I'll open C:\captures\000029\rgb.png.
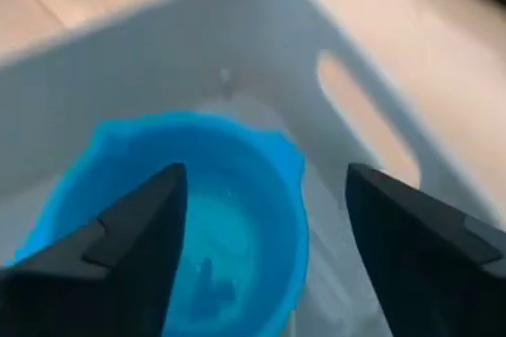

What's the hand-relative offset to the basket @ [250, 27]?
Move 0.6 centimeters to the left, 2.9 centimeters up and 7.9 centimeters forward.
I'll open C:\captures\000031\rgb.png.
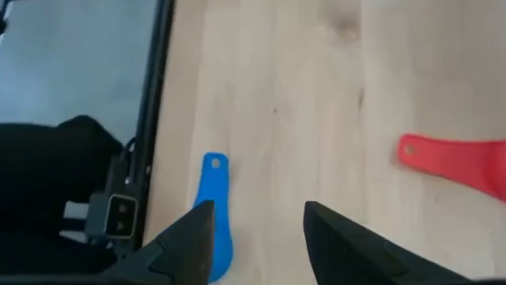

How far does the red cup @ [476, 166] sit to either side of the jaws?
Close to 19.8 centimeters to the right.
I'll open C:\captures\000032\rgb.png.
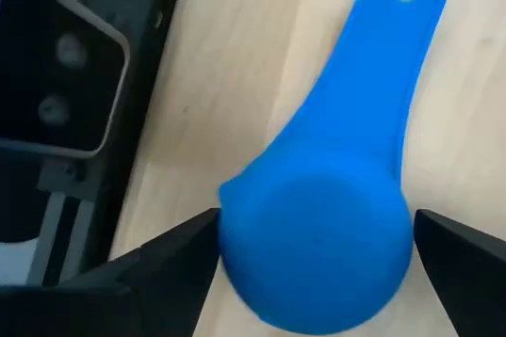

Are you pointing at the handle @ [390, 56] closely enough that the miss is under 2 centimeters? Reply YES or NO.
NO
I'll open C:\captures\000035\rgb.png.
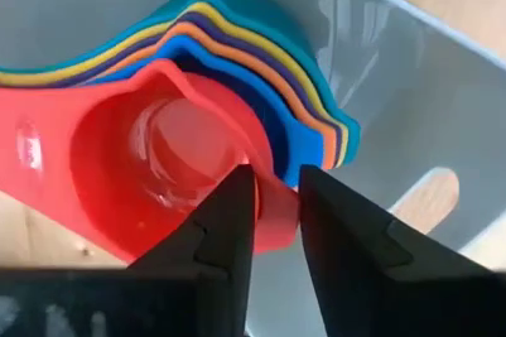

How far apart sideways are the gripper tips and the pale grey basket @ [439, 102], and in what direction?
Best guess: 7.4 centimeters to the right.
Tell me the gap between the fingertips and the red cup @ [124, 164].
Around 5.4 centimeters, I'd say.
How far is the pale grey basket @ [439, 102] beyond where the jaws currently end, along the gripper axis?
6.7 centimeters.
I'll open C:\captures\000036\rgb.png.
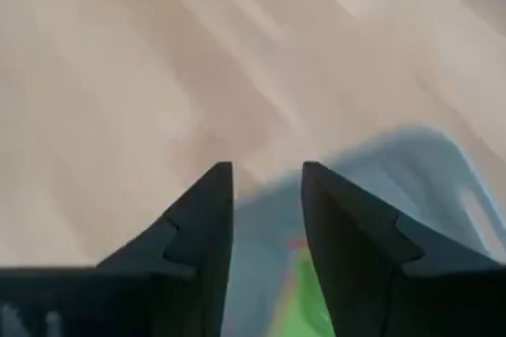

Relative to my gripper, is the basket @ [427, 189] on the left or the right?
Pretty sure it's right.
